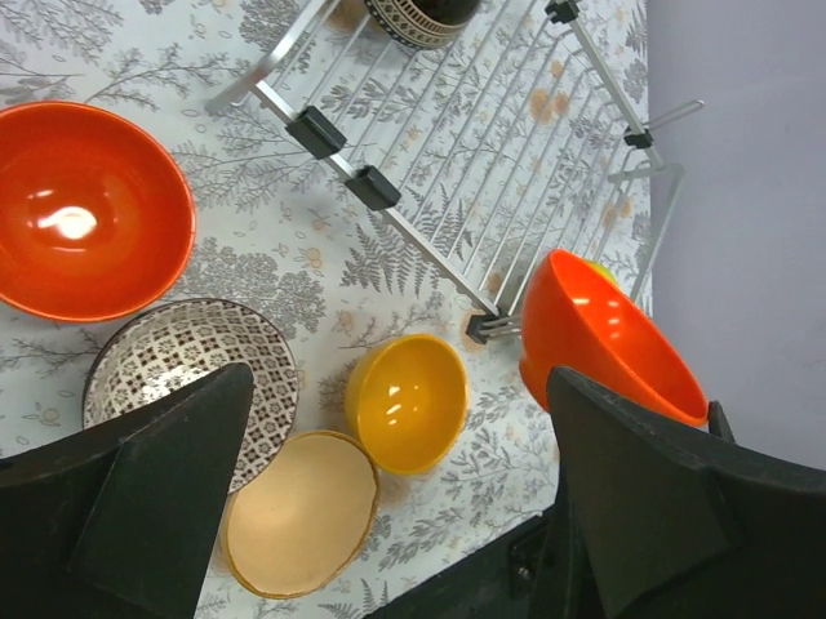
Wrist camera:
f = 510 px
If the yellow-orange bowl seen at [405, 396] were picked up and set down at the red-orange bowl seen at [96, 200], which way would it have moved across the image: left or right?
left

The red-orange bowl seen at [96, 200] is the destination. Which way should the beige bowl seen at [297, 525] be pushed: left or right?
left

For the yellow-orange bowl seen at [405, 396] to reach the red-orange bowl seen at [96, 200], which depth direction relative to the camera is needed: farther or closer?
closer

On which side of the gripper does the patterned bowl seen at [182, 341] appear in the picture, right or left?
left

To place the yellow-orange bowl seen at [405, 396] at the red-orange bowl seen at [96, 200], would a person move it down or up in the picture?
up

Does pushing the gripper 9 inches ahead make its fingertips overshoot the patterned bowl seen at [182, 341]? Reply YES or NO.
YES

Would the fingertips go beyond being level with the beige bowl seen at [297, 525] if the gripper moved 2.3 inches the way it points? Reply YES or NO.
YES

